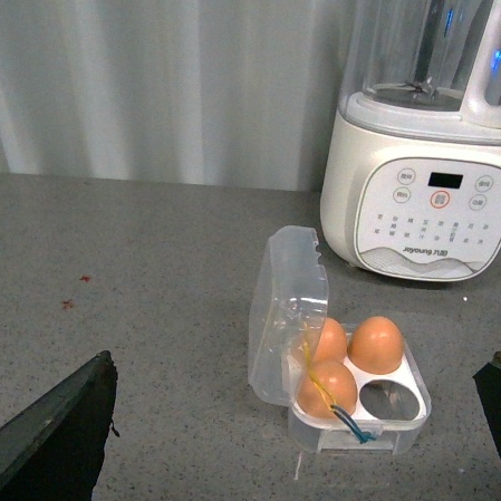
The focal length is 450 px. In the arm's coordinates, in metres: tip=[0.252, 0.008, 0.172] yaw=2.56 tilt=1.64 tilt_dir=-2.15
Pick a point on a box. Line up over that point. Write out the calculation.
Box: pixel (392, 429)
Where the gripper would land: below the picture
Error right in the picture ≈ 0.087 m
Error up in the picture ≈ 0.143 m
Picture right, in the arm's axes = (cos(yaw), sin(yaw)) = (cos(2.56), sin(2.56)) = (-0.836, 0.549)
Picture up, in the arm's axes = (-sin(yaw), cos(yaw)) = (-0.549, -0.836)
Move = error right × picture right + error up × picture up = 0.087 × (-0.836, 0.549) + 0.143 × (-0.549, -0.836) = (-0.151, -0.072) m
New position = tip + move = (0.252, 0.008) + (-0.151, -0.072) = (0.101, -0.064) m
Length of the move = √((-0.151)² + (-0.072)²) = 0.167 m
Lined up to begin with (within 0.02 m)? 0.167 ≥ 0.02, so no
